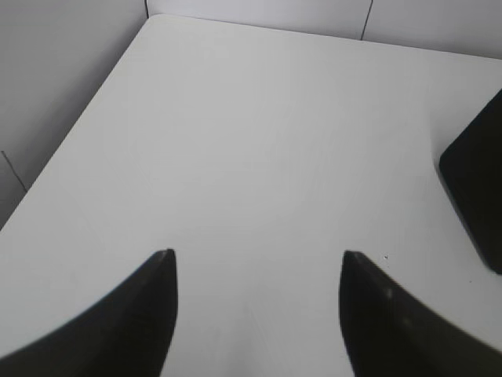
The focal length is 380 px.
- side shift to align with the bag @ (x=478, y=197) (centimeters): 23.6 to the right
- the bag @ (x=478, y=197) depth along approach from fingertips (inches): 10.9
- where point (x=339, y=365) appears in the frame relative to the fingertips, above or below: below
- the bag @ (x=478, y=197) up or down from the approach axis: down
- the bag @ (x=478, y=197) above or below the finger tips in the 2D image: above
